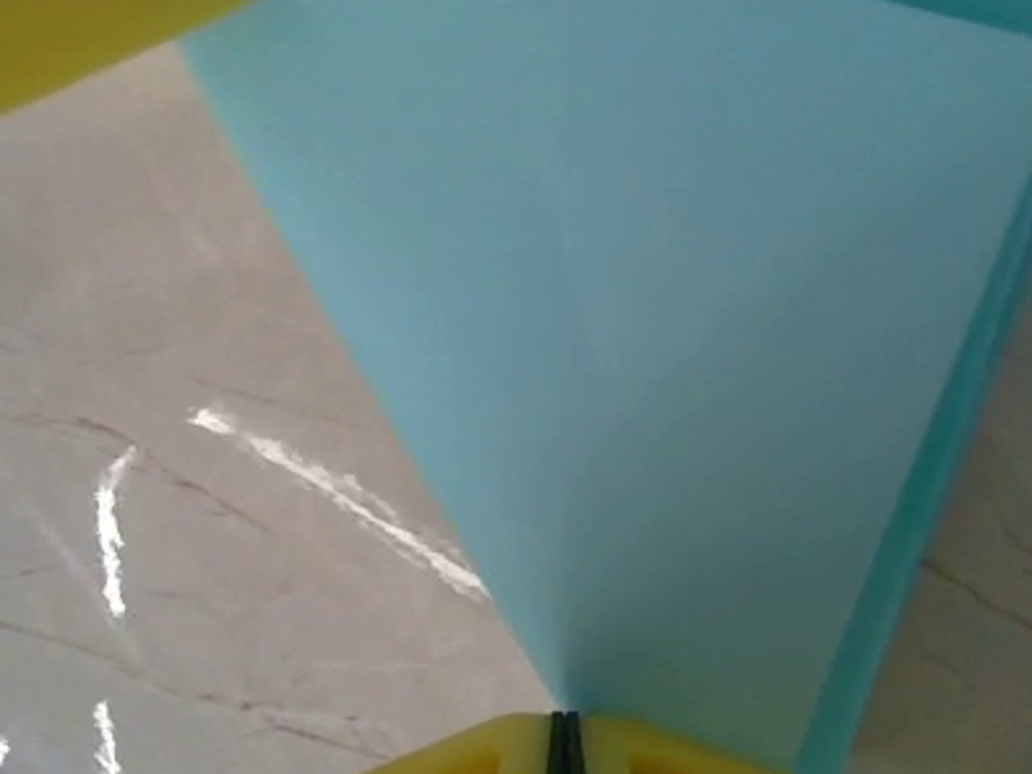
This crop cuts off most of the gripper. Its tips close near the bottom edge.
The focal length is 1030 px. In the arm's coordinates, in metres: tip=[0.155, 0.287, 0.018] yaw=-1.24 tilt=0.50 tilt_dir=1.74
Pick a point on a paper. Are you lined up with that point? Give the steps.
Paper: at (642, 217)
Where the gripper would land: (605, 713)
Gap right in the picture ≈ 0.003 m
Gap up in the picture ≈ 0.050 m
Picture right, in the arm's axes = (cos(yaw), sin(yaw)) = (cos(-1.24), sin(-1.24)) = (0.325, -0.946)
Picture up, in the arm's axes = (-sin(yaw), cos(yaw)) = (0.946, 0.325)
Move = gap right * picture right + gap up * picture up = 0.003 * (0.325, -0.946) + 0.050 * (0.946, 0.325) = (0.048, 0.013) m
Goal = tip + move = (0.155, 0.287) + (0.048, 0.013) = (0.203, 0.300) m
Distance to move = sqrt(0.048^2 + 0.013^2) = 0.050 m
Lined up (within 0.02 m)? 0.050 >= 0.02, so no
